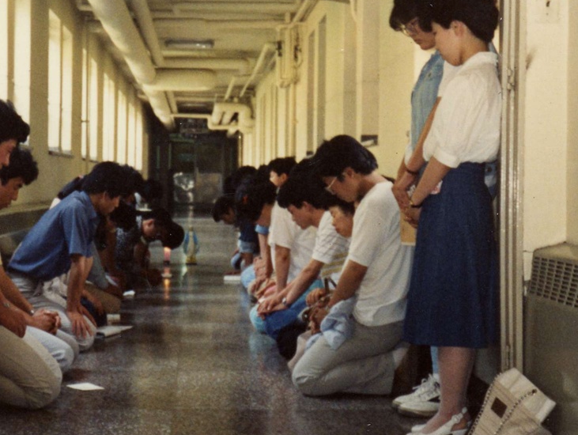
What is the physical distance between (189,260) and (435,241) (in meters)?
8.79

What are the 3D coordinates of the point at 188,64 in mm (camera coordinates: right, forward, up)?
(-2065, 18848, 3145)

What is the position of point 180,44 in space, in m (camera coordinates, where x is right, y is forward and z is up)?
(-1.93, 16.32, 3.08)

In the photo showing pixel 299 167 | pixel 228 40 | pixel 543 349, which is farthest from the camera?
pixel 228 40

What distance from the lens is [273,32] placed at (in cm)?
1487

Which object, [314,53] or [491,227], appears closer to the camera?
[491,227]

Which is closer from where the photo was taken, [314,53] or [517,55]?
[517,55]

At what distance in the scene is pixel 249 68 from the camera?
1906 centimetres

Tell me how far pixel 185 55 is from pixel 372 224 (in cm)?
1465

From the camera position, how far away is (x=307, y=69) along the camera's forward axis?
12605mm

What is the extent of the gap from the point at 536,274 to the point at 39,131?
7439mm

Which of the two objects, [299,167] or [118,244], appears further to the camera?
[118,244]

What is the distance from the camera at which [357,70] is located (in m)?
8.44

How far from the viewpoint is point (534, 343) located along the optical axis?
10.7ft

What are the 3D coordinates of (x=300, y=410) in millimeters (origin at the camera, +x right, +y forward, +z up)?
(51, 4038, -843)

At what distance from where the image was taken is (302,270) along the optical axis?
5492 millimetres

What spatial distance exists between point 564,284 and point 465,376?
0.58 m

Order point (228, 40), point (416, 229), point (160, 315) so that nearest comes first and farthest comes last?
point (416, 229) → point (160, 315) → point (228, 40)

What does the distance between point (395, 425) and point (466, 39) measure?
1560 millimetres

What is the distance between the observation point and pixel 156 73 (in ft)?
57.4

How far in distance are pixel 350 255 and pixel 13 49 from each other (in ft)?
17.3

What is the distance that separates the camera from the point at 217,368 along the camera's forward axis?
4960mm

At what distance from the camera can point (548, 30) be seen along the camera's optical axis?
134 inches
